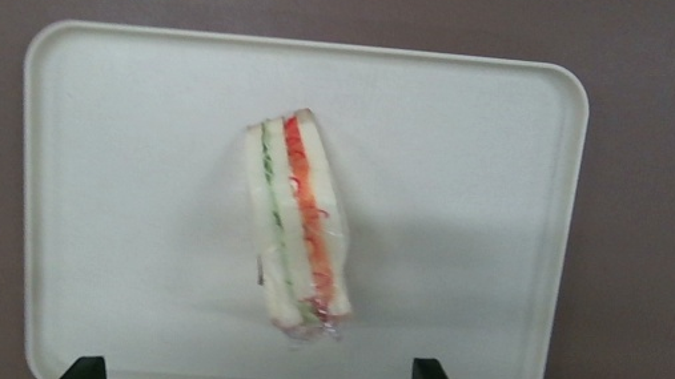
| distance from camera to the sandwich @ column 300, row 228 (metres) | 0.302 |
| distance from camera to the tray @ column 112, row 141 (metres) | 0.357 |
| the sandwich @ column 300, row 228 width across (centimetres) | 5.6 |
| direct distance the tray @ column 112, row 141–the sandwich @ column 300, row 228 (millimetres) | 152 |
